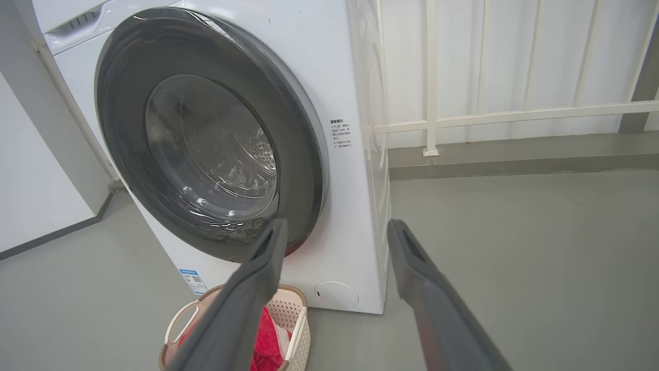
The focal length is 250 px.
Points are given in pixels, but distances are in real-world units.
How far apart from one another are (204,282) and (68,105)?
1.464m

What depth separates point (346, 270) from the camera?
0.532 metres

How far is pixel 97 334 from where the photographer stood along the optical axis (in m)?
0.701

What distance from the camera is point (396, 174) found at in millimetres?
1167

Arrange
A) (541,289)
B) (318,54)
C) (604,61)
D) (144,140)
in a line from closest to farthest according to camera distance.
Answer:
(318,54) → (144,140) → (541,289) → (604,61)

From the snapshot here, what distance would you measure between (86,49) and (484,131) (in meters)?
1.397

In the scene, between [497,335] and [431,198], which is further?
[431,198]

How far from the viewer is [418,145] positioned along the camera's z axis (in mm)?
1209

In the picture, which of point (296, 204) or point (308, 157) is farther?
point (296, 204)

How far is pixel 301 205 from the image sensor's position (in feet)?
1.393

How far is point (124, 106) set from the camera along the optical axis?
1.495ft

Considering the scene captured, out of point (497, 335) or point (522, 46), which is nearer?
point (497, 335)

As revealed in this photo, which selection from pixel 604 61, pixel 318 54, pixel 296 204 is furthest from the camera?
pixel 604 61

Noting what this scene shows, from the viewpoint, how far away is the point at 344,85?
35.8 cm

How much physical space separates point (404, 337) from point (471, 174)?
2.749 feet

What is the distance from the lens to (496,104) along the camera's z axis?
3.468 ft

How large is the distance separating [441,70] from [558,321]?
933 millimetres

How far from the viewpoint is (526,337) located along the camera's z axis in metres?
0.495

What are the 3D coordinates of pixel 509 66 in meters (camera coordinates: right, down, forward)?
(0.720, -0.467, 0.981)

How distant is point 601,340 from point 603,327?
3.4cm

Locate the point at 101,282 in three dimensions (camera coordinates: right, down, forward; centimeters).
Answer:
(-85.8, 37.5, 91.7)

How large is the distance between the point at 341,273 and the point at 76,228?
5.451ft

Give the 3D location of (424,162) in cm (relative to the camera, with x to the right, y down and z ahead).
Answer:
(43.3, -9.7, 113.9)
